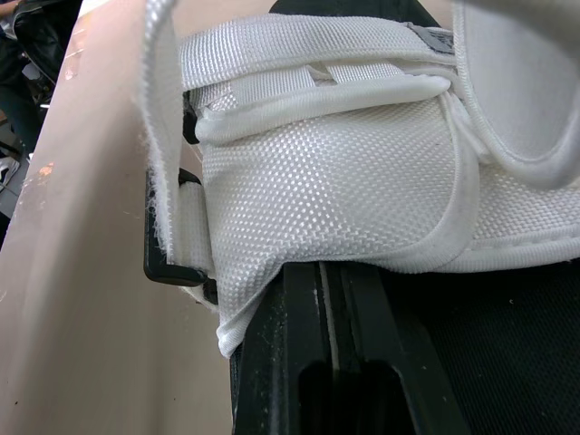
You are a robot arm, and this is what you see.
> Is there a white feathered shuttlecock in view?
no
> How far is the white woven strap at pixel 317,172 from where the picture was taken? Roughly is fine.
approximately 77 mm
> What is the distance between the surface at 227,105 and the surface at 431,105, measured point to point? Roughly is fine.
approximately 55 mm
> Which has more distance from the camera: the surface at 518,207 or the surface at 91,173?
the surface at 91,173
